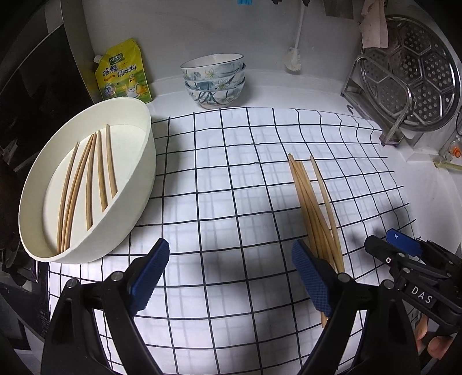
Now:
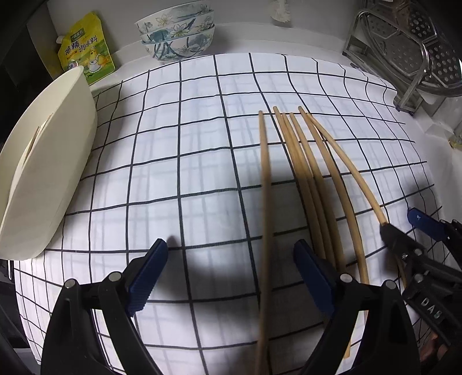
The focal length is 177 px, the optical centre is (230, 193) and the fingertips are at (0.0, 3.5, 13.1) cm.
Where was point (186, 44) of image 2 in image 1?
[225, 96]
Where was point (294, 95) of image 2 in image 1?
[303, 145]
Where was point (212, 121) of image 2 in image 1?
[251, 165]
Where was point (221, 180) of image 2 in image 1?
[261, 206]
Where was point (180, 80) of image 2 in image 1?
[222, 127]
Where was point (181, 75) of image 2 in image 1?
[222, 122]
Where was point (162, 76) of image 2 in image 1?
[206, 120]
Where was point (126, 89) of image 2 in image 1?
[174, 126]
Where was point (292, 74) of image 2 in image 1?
[302, 126]
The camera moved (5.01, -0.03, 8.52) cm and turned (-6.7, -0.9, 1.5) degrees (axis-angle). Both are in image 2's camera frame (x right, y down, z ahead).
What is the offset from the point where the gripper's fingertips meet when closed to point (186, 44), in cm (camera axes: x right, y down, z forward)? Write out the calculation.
Match in image 1: (225, 96)
Lens distortion: too large to triangulate
Depth ≈ 17.2 cm
Right of the camera ≈ -6.1 cm
Down from the camera ≈ -20.3 cm
Offset = (right, down, depth) - fingertips = (-6.1, -20.3, 17.2) - (0.0, 3.5, 13.1) = (-6.1, -23.8, 4.1) cm
Between the fingers? no
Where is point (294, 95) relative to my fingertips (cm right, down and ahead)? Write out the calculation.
Match in image 1: (303, 145)
Lens distortion: too large to triangulate
Depth ≈ 18.0 cm
Right of the camera ≈ 7.6 cm
Down from the camera ≈ -11.7 cm
Offset = (right, down, depth) - fingertips = (7.6, -11.7, 18.0) - (0.0, 3.5, 13.1) = (7.6, -15.2, 4.9) cm
Between the fingers? no
